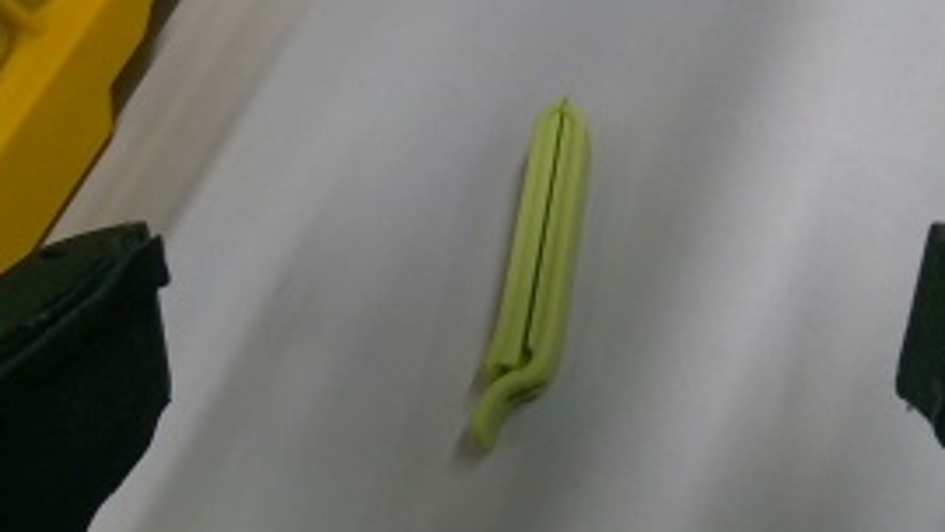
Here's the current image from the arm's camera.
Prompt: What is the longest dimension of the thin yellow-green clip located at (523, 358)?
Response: The longest visible dimension of the thin yellow-green clip located at (523, 358) is 6.0 cm.

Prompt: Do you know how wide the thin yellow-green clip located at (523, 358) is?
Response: The real-world width of the thin yellow-green clip located at (523, 358) is close to 1.2 cm.

